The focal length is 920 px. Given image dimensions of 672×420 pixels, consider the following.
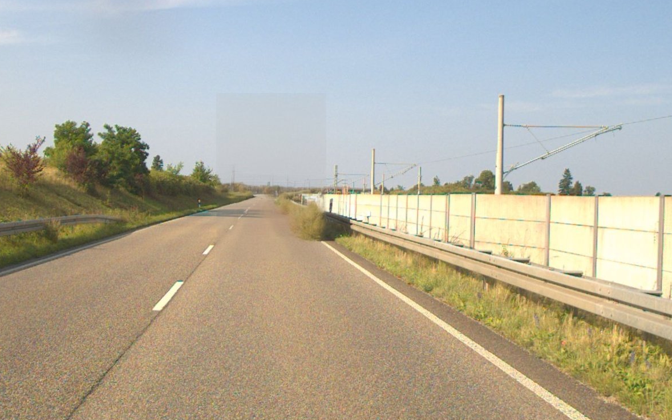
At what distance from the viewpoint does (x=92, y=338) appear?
9.77 meters

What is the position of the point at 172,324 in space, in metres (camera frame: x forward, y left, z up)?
(11.00, 1.96, -1.31)

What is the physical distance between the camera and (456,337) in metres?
10.3

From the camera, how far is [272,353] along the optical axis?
910 centimetres

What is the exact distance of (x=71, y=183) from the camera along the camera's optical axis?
194 feet

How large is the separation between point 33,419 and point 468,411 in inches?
121

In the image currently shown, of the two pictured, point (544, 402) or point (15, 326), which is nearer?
point (544, 402)

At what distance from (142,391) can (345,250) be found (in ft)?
64.9

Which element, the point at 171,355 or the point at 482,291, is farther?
the point at 482,291

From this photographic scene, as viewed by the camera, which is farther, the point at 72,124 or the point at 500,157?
the point at 72,124

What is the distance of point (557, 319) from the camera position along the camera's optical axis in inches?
416

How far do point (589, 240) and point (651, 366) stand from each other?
1007 inches

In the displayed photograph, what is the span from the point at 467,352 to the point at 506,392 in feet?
5.85

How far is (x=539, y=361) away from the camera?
29.0ft

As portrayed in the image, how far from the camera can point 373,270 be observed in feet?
63.4

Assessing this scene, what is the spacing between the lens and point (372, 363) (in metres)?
8.62

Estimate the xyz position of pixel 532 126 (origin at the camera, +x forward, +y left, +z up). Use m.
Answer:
(44.03, -9.26, 3.78)

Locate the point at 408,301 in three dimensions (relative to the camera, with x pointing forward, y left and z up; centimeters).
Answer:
(1365, -106, -127)

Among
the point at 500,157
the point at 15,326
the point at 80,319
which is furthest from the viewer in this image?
the point at 500,157

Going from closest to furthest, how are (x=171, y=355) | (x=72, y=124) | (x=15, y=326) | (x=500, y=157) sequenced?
(x=171, y=355), (x=15, y=326), (x=500, y=157), (x=72, y=124)

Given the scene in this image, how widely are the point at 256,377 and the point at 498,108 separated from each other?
124ft

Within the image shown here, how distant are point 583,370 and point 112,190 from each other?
64.2 metres

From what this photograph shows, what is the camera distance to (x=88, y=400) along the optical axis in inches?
269
